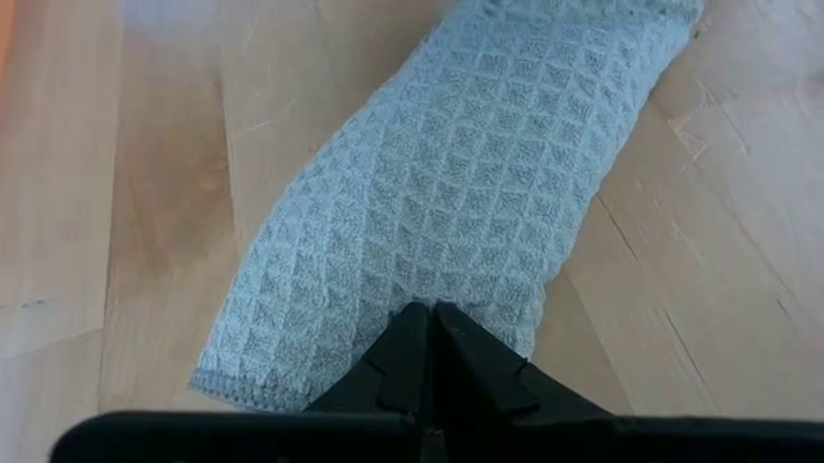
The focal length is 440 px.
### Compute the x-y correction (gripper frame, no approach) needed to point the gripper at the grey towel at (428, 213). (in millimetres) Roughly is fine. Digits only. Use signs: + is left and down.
(0, -25)

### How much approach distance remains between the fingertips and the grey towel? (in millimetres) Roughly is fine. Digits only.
15

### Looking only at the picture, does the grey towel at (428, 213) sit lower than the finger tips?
no

